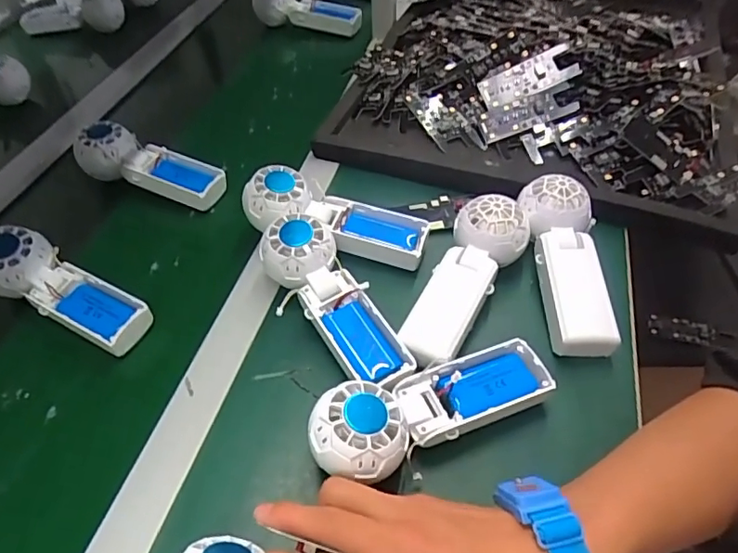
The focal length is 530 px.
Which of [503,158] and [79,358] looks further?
[503,158]

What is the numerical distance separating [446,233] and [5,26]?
85.6 cm

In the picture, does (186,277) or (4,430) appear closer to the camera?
(4,430)

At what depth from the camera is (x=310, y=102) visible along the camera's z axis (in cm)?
71.0

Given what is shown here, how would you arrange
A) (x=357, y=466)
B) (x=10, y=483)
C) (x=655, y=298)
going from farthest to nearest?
(x=655, y=298) → (x=10, y=483) → (x=357, y=466)

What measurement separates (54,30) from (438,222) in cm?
77.4

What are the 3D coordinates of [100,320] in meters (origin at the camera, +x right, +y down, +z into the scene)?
(-0.225, 0.037, 0.435)

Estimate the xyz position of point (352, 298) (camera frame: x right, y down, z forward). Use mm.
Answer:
(-14, 18, 430)

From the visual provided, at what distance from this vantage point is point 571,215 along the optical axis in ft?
1.552

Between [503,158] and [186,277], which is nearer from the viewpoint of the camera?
[186,277]

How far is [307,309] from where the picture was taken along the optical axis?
1.388 ft

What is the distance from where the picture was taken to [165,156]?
0.570 metres

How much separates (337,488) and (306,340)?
147 millimetres

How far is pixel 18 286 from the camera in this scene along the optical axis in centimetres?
45.0

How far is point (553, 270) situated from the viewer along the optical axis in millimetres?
438

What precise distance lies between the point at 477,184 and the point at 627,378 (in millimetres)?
234

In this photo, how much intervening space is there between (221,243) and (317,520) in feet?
1.130

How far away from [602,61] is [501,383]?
0.411 meters

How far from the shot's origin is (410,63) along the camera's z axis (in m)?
0.663

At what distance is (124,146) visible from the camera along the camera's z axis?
56.6 cm

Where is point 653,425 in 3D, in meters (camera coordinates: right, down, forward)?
(0.190, 0.100, 0.365)

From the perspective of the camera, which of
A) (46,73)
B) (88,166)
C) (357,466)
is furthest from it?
(46,73)

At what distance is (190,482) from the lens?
365mm
